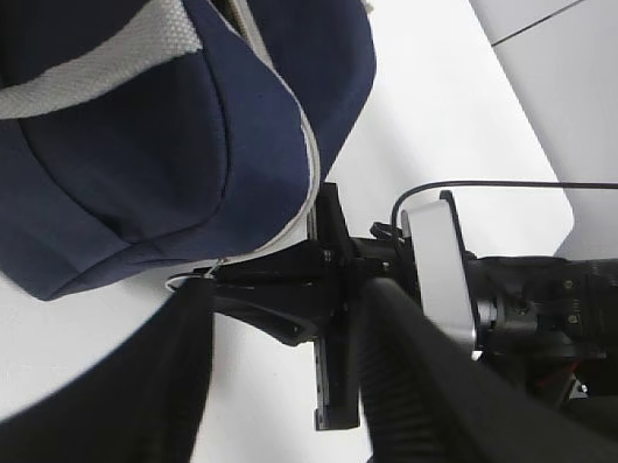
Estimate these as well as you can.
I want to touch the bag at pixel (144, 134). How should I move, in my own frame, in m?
0.052m to the left, 0.016m up, 0.095m forward
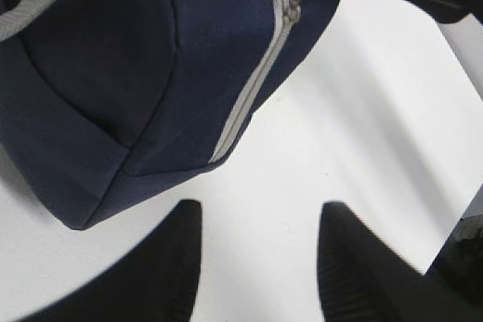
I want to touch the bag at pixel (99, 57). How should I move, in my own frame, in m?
0.072m to the left, 0.028m up, 0.097m forward
